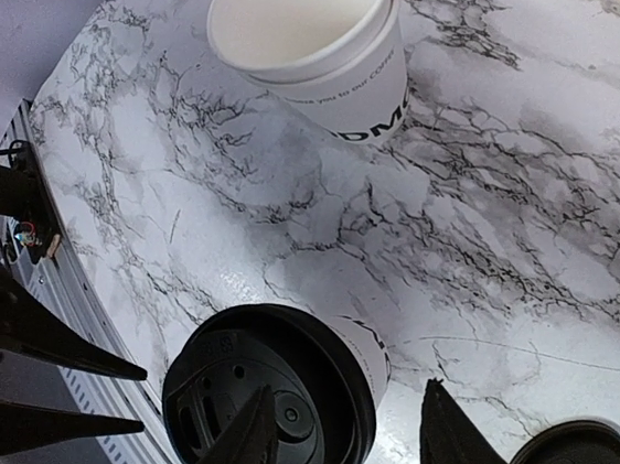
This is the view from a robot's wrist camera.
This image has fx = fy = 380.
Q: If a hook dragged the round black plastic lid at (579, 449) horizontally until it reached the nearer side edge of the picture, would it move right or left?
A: Right
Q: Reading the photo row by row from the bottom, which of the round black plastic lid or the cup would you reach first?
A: The round black plastic lid
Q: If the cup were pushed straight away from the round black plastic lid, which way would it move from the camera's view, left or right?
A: Left
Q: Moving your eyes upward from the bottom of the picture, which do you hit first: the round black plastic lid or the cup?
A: The round black plastic lid
